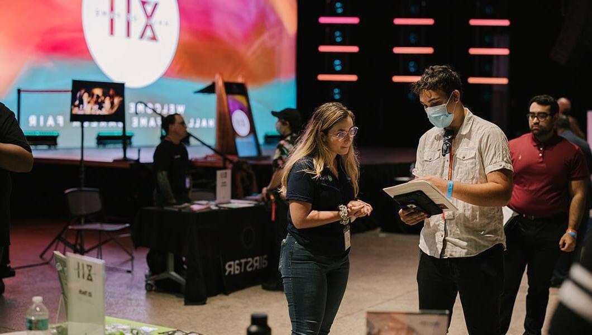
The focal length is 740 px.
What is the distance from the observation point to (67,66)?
9906 mm

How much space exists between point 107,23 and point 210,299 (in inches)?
223

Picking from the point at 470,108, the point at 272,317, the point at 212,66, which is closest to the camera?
the point at 272,317

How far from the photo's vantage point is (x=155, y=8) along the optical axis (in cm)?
1098

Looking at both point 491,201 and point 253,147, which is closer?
point 491,201

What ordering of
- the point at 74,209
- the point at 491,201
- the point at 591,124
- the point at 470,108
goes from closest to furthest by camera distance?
the point at 491,201
the point at 74,209
the point at 591,124
the point at 470,108

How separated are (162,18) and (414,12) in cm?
662

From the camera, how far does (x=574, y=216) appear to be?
4.25m

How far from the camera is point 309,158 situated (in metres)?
3.10

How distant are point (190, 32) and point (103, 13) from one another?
2035mm

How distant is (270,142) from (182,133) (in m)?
7.95

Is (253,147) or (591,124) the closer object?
(591,124)

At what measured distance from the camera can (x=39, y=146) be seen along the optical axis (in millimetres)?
10305

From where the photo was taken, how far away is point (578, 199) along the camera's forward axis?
14.0 feet

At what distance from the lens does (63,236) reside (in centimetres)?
894

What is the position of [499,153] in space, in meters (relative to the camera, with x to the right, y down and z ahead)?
(0.81, -0.05, 2.92)

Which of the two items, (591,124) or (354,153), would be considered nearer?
(354,153)

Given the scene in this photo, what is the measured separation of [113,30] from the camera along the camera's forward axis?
10359 millimetres

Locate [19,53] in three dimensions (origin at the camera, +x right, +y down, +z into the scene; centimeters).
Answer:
(-346, -142, 923)

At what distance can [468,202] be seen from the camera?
2895 millimetres

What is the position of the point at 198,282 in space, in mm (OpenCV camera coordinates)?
(-757, 896, 5723)

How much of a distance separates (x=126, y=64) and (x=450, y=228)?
332 inches

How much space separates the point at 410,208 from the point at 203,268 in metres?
3.22
